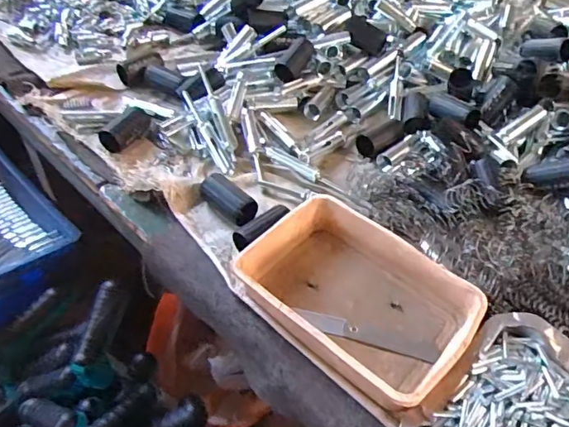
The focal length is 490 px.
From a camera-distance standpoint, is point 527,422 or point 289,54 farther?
point 289,54

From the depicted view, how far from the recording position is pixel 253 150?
2.008 feet

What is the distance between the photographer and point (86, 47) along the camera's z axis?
0.769m

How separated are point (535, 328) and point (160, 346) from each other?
1.657 ft

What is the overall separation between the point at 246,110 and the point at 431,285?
343mm

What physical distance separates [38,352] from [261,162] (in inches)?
15.94

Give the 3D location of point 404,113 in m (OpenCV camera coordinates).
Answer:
(0.168, -0.138, 0.673)

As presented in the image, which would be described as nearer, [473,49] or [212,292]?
[212,292]

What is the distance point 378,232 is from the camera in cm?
48.4

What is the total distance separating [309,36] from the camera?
0.769 metres

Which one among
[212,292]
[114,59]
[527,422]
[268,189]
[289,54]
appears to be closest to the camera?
[527,422]

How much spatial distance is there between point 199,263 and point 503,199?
0.332 meters

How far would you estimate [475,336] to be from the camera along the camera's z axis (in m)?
0.408

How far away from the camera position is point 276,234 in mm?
486

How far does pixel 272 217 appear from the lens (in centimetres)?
50.7

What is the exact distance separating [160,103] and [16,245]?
0.326 m

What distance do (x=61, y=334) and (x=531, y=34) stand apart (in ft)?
2.777

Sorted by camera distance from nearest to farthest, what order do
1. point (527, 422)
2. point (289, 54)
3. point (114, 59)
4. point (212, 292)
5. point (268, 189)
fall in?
point (527, 422) < point (212, 292) < point (268, 189) < point (289, 54) < point (114, 59)

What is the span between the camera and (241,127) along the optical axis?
0.650 meters

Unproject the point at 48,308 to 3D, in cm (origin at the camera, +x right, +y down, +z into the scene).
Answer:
(-32.5, 13.1, 69.1)

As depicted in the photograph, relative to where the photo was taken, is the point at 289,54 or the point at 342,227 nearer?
the point at 342,227

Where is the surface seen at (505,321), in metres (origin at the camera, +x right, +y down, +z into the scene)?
(0.195, 0.095, 0.420)

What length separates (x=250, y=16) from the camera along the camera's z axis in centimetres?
75.5
